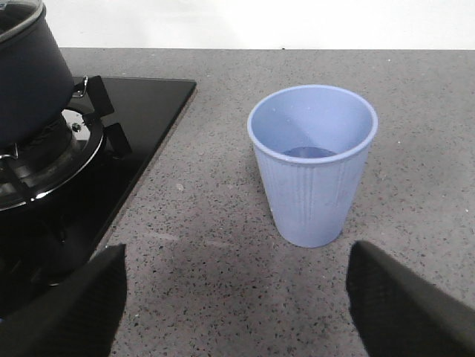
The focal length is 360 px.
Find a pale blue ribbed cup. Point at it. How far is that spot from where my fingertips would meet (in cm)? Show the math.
Where the fingertips would meet: at (242, 269), depth: about 11.7 cm
Pale blue ribbed cup: at (313, 164), depth: about 20.9 cm
Forward = object depth - fingertip depth = 20.9 - 11.7 = 9.2 cm
Right of the fingertips: about 4.2 cm
Down from the fingertips: about -3.5 cm
Straight-line distance = sqrt(forward^2 + right^2 + down^2) = sqrt(9.2^2 + 4.2^2 + (-3.5)^2) = 10.7 cm
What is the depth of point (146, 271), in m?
0.293
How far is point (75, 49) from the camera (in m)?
0.621
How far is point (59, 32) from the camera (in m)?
0.610
